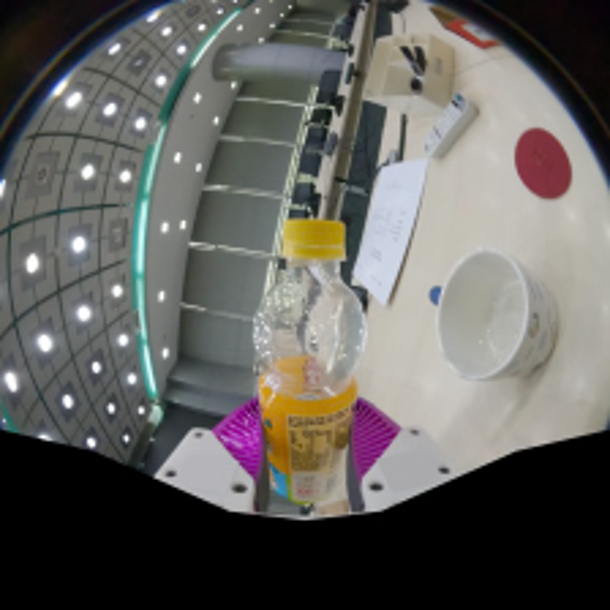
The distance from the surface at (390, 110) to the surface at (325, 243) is 0.708 m.
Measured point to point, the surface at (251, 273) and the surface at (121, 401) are 3.710 m apart.
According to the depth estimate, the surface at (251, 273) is 5.088 m from the camera.
